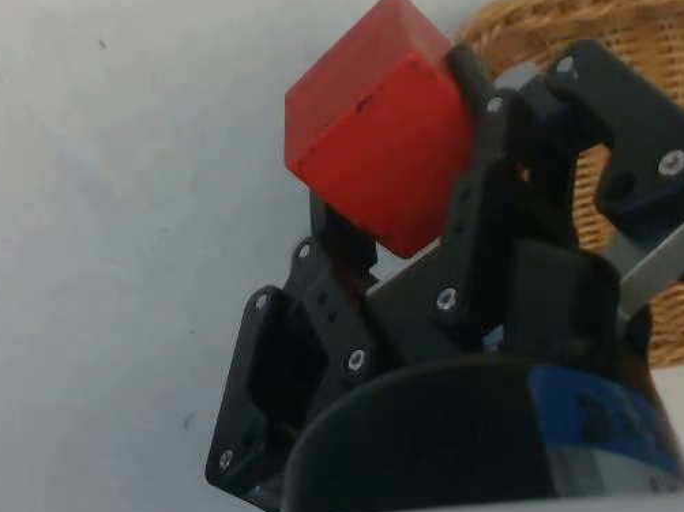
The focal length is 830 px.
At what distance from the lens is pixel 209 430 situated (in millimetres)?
535

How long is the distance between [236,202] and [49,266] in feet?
0.397

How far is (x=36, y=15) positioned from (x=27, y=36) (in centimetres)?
1.2

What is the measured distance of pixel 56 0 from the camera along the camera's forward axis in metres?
0.396

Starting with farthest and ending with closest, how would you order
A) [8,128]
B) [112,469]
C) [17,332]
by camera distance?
[112,469], [17,332], [8,128]

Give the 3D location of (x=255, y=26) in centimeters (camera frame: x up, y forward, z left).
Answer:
(11.0, 39.7, 4.2)

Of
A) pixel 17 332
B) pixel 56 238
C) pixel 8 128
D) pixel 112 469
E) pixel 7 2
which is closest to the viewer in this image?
pixel 7 2

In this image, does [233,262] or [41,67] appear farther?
[233,262]

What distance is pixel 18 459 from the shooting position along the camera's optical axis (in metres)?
0.560

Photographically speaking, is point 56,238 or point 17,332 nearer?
point 56,238

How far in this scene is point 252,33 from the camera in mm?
399

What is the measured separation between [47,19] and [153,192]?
10.2 cm

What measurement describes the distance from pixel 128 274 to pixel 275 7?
179mm

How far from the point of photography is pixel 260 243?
0.460 meters

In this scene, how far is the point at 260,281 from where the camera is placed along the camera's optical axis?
47.3 cm

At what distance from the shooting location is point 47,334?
1.648ft

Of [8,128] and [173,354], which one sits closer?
[8,128]

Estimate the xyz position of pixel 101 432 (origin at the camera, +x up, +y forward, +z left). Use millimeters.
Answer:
(-116, 542, 158)

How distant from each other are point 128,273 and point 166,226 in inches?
1.61

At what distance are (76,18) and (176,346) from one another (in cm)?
20.1

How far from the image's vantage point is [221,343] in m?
0.498

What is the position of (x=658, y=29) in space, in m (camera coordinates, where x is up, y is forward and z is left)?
(0.103, 0.383, -0.143)

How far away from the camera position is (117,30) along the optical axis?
401 mm
